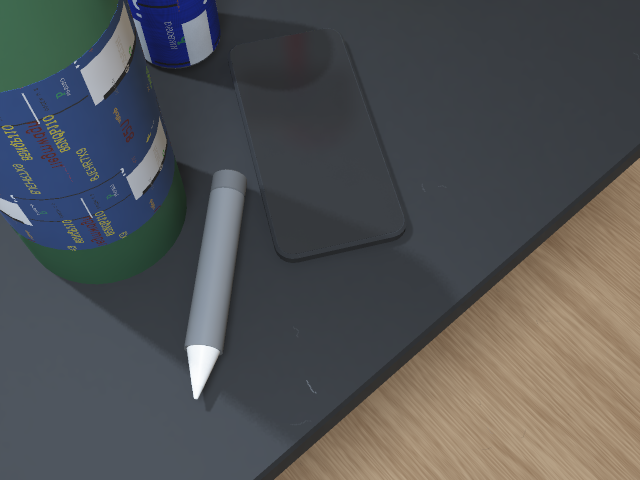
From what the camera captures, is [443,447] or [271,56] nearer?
[271,56]

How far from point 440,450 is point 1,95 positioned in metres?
0.888

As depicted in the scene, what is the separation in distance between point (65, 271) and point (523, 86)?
0.283 m

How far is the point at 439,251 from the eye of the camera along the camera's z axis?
387mm

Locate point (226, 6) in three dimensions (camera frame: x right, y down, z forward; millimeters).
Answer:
(-60, -150, 466)

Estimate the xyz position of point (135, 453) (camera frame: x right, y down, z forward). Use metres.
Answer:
(-0.086, 0.099, 0.338)

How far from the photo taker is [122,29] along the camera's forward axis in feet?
0.867

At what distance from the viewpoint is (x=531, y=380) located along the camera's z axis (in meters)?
1.060

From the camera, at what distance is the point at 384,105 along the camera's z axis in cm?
43.1

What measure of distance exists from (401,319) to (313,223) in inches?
2.69

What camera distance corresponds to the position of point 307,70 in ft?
1.417

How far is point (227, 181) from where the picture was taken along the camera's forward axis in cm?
38.4

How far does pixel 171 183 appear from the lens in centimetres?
35.8

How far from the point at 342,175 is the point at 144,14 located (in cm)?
14.0

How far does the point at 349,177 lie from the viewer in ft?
1.306

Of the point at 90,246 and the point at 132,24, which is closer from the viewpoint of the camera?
the point at 132,24

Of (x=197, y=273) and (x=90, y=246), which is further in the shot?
(x=197, y=273)
